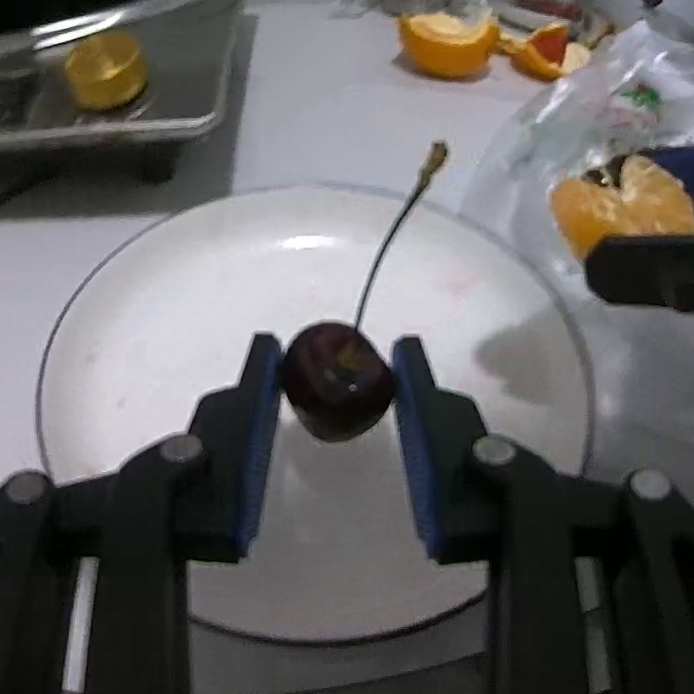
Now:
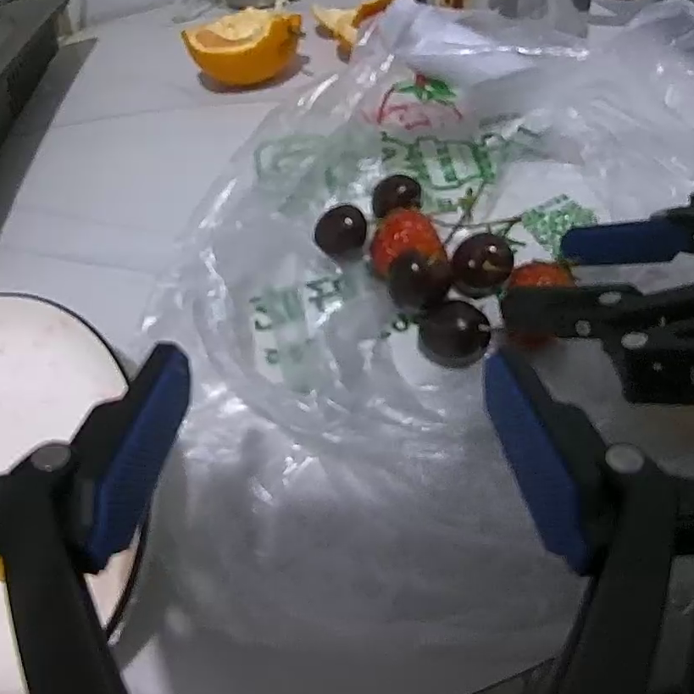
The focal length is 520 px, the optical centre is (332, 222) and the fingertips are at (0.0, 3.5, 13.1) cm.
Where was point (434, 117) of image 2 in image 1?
[635, 121]
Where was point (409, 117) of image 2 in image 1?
[621, 118]
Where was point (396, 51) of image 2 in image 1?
[637, 62]
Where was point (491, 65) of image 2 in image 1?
[681, 87]
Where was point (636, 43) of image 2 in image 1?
out of view
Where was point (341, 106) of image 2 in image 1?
[588, 99]
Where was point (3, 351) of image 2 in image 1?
[313, 245]
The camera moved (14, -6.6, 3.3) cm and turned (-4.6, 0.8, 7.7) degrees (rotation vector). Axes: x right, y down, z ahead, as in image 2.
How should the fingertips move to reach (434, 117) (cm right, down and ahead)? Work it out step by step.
In image 1: (635, 121)
Lens distortion: too large to triangulate
Estimated depth: about 28.1 cm
Right of the camera: about 5.6 cm
Down from the camera: about -5.8 cm
From the fingertips = (right, down, depth) - fingertips = (5.6, -5.8, 28.1) - (0.0, 3.5, 13.1) = (5.6, -9.3, 15.0) cm
Would the fingertips close on that exact spot? no
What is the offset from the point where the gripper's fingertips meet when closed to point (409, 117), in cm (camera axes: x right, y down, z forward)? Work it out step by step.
In image 1: (621, 118)
Lens distortion: too large to triangulate
Estimated depth: about 28.1 cm
Right of the camera: about 4.3 cm
Down from the camera: about -5.8 cm
From the fingertips = (right, down, depth) - fingertips = (4.3, -5.8, 28.1) - (0.0, 3.5, 13.1) = (4.3, -9.3, 15.0) cm
Would the fingertips close on that exact spot? no
